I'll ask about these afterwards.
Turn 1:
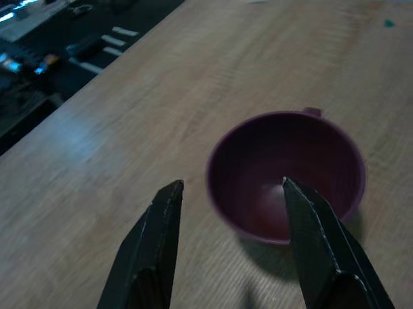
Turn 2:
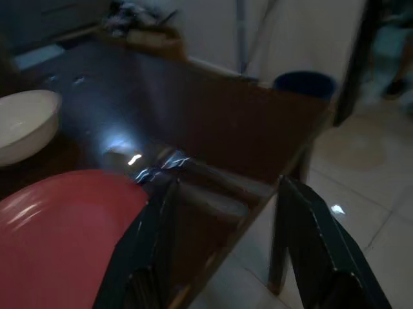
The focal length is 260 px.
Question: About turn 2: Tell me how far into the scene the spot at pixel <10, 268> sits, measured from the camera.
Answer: Approximately 240 mm.

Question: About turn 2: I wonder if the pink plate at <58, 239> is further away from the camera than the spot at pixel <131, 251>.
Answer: yes

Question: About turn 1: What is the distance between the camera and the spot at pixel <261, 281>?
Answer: Approximately 194 mm.

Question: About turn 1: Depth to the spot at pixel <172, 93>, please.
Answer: The spot at pixel <172, 93> sits about 351 mm away.

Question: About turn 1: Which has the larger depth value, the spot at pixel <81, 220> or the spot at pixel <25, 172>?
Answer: The spot at pixel <25, 172> is more distant.

